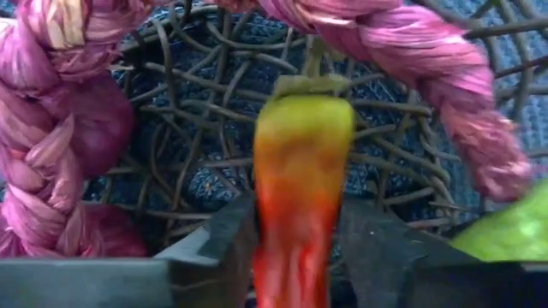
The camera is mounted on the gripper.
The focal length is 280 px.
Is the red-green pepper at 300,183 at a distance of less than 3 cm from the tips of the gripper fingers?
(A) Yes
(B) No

(A) Yes

